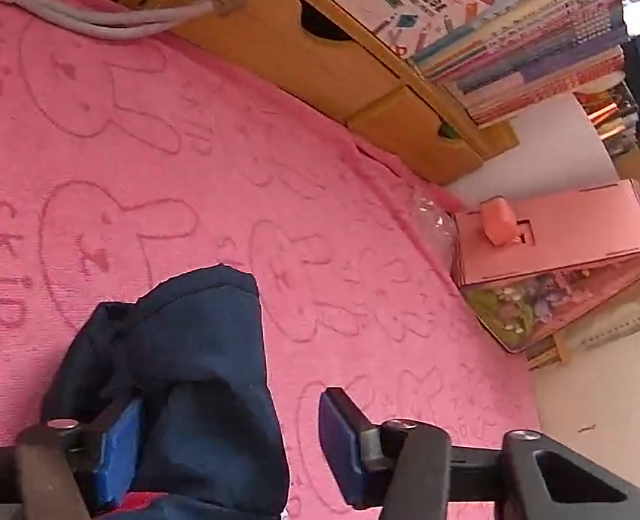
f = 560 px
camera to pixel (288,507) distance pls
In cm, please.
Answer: 25.6 centimeters.
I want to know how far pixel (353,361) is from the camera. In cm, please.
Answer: 36.0 centimeters.
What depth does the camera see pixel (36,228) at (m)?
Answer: 0.199 meters.
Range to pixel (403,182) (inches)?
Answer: 22.2 inches.
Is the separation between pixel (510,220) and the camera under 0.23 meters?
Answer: No.
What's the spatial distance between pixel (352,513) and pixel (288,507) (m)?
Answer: 0.057 meters.
